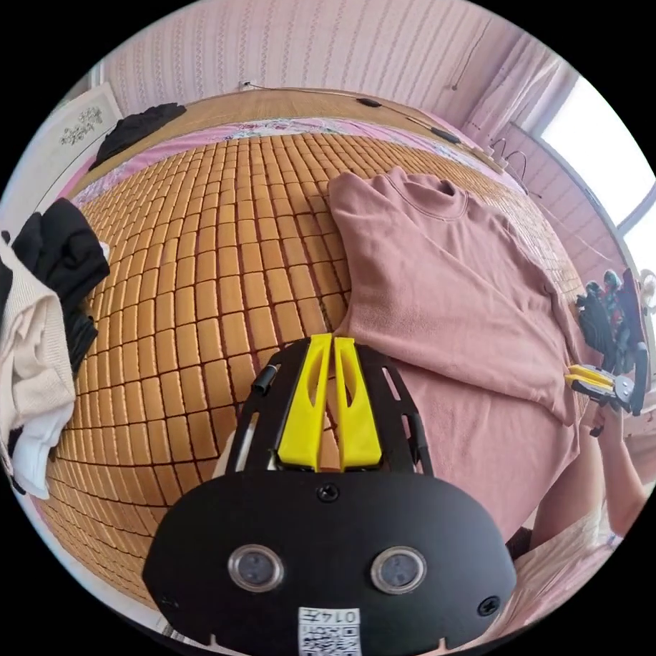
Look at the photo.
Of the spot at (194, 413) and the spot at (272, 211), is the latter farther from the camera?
yes
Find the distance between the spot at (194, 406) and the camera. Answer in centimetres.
roughly 14.1 centimeters
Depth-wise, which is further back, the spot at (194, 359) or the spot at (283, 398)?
the spot at (194, 359)
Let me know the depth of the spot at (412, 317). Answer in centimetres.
roughly 17.7 centimeters
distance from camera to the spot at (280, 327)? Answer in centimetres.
roughly 17.9 centimeters
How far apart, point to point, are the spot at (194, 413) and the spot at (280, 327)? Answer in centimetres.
roughly 10.7 centimeters
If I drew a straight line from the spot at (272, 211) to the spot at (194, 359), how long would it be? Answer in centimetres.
roughly 19.4 centimeters
